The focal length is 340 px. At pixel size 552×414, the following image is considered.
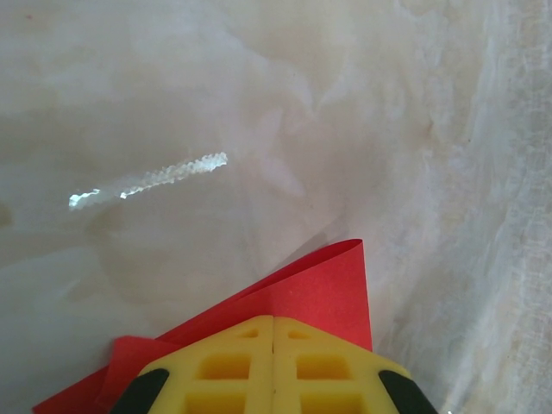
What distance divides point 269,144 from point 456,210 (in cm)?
12.7

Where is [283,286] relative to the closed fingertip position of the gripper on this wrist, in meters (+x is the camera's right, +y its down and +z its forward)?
(0.003, -0.013, 0.002)

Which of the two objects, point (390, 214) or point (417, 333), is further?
point (417, 333)

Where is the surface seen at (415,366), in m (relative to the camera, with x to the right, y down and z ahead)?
(0.067, 0.073, 0.156)

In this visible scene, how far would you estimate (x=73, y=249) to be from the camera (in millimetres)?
64

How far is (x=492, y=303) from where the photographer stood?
0.220 meters

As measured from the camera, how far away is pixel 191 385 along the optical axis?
59mm

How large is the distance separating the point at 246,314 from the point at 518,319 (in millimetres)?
273

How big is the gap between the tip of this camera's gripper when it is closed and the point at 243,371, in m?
0.023

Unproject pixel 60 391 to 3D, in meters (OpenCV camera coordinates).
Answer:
(-0.040, 0.034, 0.064)

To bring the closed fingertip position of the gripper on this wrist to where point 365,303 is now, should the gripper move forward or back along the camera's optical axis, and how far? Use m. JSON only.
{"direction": "forward", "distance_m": 0.028}

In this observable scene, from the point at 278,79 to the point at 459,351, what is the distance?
0.601 feet

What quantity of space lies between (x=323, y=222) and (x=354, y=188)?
1.9 centimetres

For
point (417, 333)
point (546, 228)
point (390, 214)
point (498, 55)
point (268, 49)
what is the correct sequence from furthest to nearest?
point (546, 228)
point (498, 55)
point (417, 333)
point (390, 214)
point (268, 49)

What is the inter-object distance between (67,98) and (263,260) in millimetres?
59

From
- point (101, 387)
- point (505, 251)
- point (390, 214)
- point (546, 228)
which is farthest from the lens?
point (546, 228)

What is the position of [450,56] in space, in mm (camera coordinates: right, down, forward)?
(84, -72, 157)

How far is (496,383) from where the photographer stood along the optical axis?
0.237m

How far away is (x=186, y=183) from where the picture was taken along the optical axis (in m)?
0.077

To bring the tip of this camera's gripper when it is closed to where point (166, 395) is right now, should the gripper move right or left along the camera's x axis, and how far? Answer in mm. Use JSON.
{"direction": "left", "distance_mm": 18}

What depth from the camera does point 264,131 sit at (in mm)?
91

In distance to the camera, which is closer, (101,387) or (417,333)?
(101,387)

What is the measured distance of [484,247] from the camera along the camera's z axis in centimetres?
20.3

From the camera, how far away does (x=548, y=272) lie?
31.5 cm

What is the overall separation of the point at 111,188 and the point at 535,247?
33.1cm

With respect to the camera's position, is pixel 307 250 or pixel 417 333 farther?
pixel 417 333

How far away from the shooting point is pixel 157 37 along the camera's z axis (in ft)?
0.232
